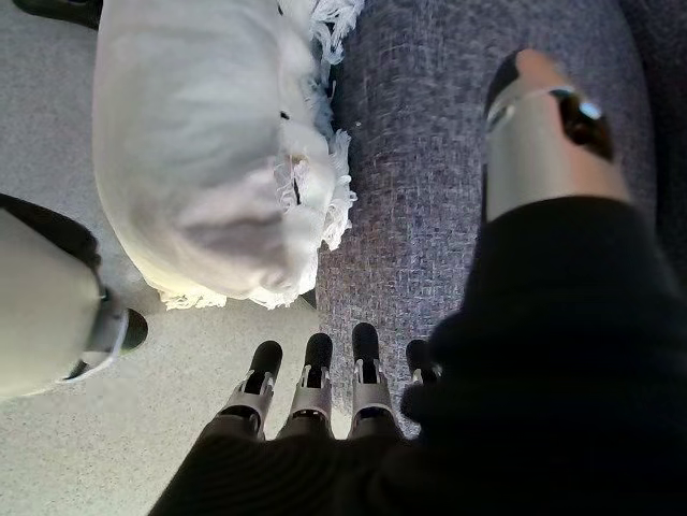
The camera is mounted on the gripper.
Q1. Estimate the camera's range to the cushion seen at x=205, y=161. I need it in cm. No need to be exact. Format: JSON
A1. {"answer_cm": 19}

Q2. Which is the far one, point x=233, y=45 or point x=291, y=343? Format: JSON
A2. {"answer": "point x=291, y=343"}

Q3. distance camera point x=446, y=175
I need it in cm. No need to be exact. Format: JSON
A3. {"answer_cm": 24}

